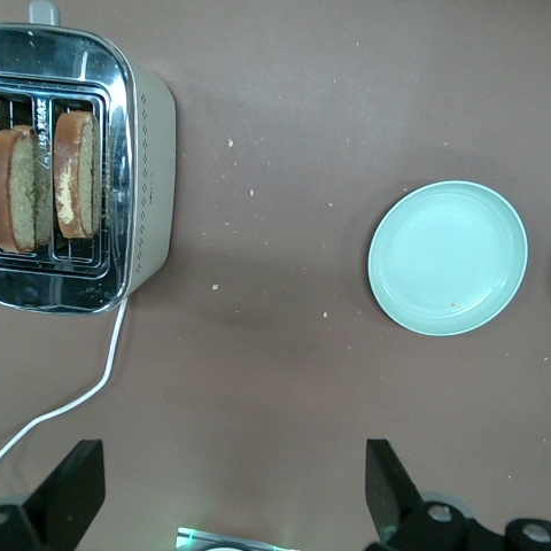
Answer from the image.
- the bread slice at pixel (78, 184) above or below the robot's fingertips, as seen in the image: Above.
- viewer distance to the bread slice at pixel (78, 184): 35.0 cm.
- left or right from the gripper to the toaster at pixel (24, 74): Left.
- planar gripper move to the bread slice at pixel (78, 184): Left by 13.7 cm, up by 12.1 cm.
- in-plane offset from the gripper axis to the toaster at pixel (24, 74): Left by 18.6 cm, up by 21.3 cm.
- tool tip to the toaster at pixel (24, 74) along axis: 21.5 cm.
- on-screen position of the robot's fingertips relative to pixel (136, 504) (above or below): Above.
